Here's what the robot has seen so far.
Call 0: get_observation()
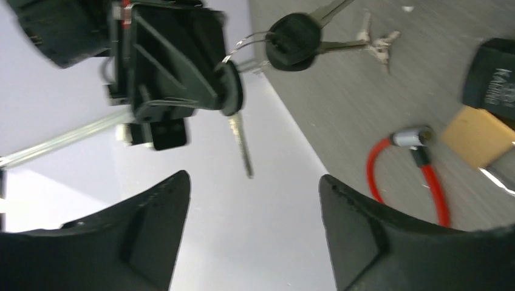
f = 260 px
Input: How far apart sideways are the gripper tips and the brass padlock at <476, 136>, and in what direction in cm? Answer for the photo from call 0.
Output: 21.5 to the right
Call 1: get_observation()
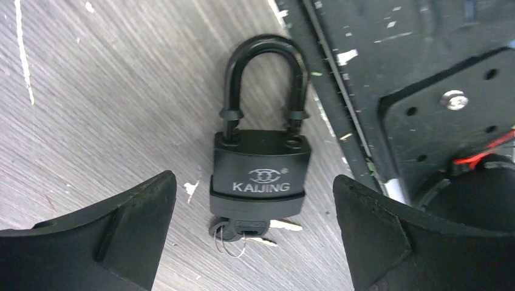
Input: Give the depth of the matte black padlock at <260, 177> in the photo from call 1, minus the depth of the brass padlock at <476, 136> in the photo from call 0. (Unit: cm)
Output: -11.1
